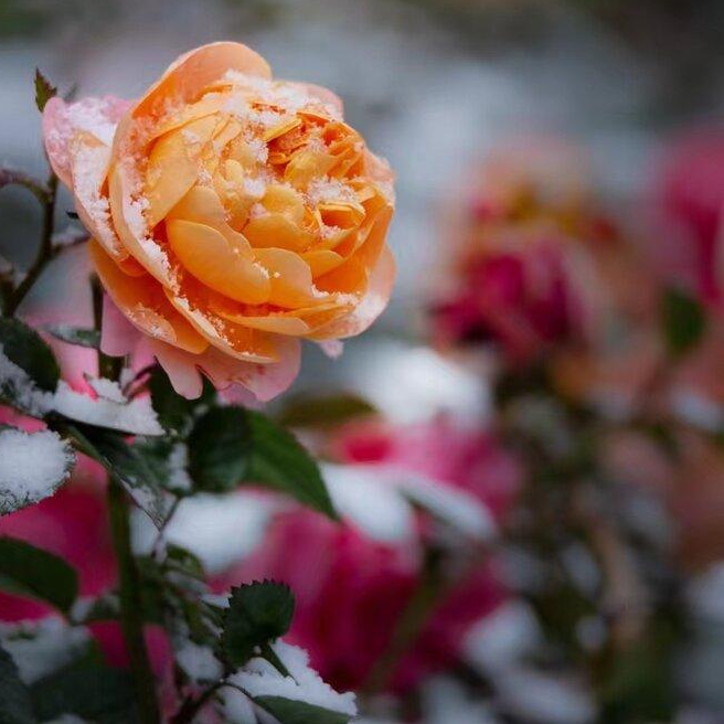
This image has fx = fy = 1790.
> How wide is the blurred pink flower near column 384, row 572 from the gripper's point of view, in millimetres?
87
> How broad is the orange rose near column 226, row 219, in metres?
0.070
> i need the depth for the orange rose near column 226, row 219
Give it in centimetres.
37.5
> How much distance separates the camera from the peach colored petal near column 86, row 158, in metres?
0.373
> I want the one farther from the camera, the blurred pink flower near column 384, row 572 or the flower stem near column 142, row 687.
blurred pink flower
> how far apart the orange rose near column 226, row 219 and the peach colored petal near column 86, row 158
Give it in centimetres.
3.2
